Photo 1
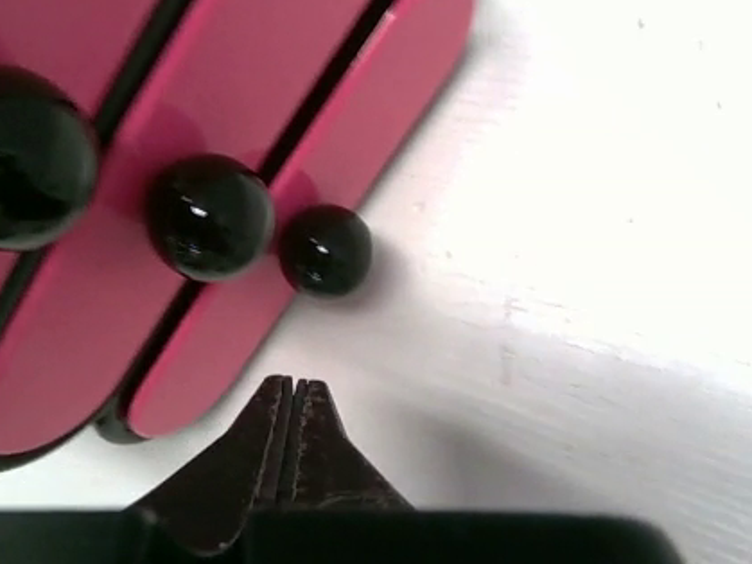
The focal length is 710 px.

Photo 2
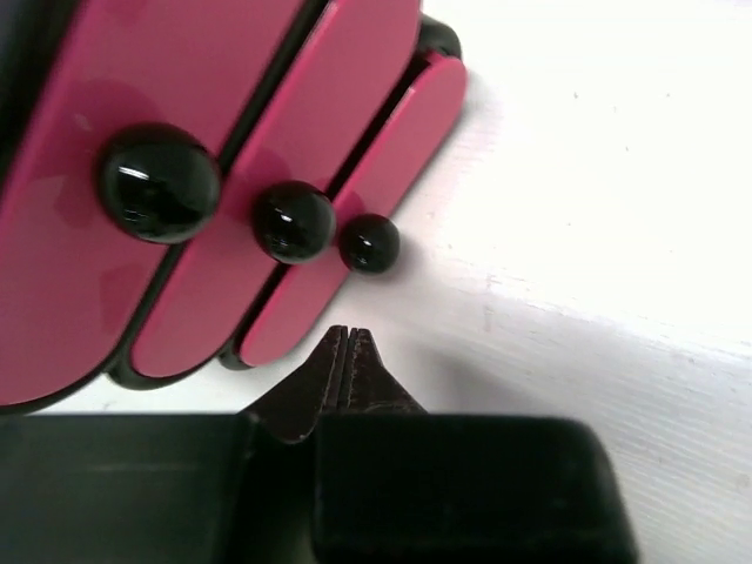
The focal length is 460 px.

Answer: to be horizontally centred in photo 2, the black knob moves right.
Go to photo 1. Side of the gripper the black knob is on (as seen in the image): left
